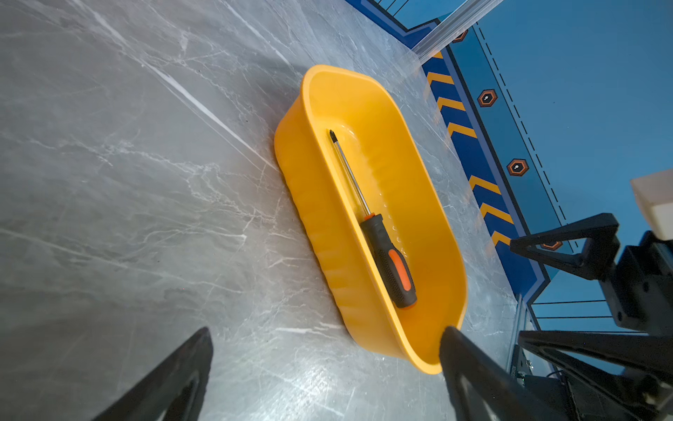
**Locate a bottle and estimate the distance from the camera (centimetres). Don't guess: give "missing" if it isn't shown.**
missing

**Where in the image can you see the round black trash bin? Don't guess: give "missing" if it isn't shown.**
missing

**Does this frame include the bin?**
Yes

